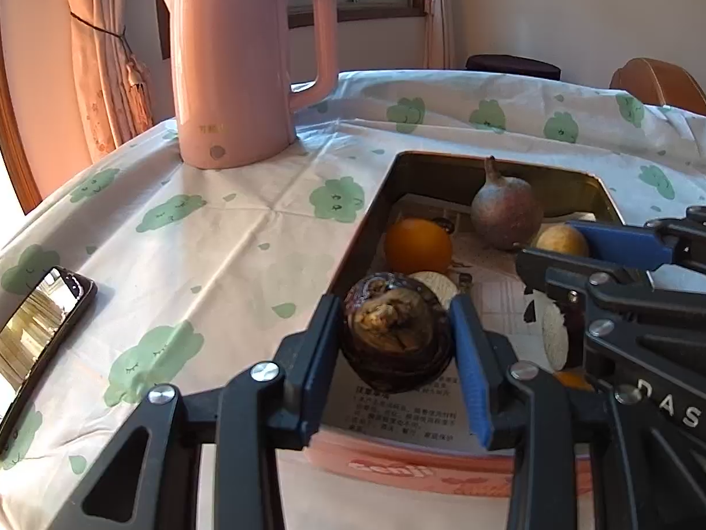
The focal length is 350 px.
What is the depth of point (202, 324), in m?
0.17
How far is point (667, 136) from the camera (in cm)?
35.7
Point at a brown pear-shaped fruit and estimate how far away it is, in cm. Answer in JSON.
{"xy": [506, 212], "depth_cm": 20.4}
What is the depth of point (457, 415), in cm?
13.2
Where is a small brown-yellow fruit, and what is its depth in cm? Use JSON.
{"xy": [560, 238], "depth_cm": 13.9}
